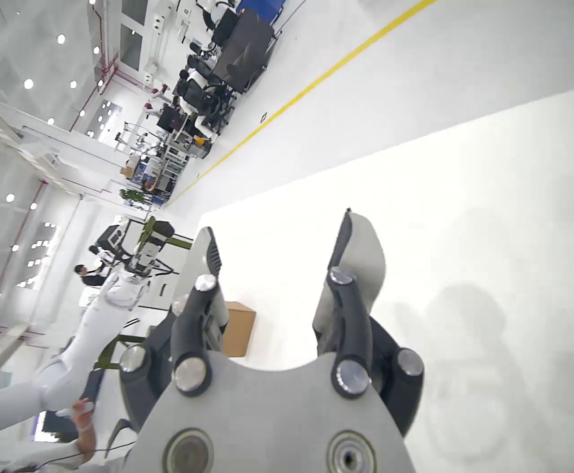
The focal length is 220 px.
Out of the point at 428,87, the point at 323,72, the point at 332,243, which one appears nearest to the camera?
the point at 332,243

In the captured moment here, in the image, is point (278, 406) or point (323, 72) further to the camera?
point (323, 72)

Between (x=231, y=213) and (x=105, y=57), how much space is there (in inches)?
275.12

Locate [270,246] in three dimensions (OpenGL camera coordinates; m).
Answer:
(-0.028, -0.041, -0.428)

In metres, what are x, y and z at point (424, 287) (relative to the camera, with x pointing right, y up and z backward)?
(0.132, -0.058, -0.193)

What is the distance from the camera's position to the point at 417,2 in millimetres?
1163

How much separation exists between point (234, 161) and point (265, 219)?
208.1cm

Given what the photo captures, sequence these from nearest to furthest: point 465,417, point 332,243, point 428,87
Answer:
point 465,417
point 332,243
point 428,87

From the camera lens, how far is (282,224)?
0.417 metres

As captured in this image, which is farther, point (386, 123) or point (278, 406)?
point (386, 123)

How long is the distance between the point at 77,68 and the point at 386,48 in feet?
21.184

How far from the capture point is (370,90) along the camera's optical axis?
3.999ft

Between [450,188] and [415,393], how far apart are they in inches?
8.19

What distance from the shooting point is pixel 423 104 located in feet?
3.069

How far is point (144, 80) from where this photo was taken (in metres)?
4.991

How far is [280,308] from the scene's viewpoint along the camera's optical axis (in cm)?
34.6

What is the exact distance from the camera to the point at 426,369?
0.556 ft

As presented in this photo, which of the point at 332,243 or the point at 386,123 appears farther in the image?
the point at 386,123

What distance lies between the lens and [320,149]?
4.452ft

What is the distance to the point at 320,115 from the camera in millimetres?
1487

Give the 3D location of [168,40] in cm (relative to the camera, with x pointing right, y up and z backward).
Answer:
(-244.6, 394.1, -419.1)

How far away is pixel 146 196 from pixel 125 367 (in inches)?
195.87

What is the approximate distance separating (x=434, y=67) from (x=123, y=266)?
1.501m
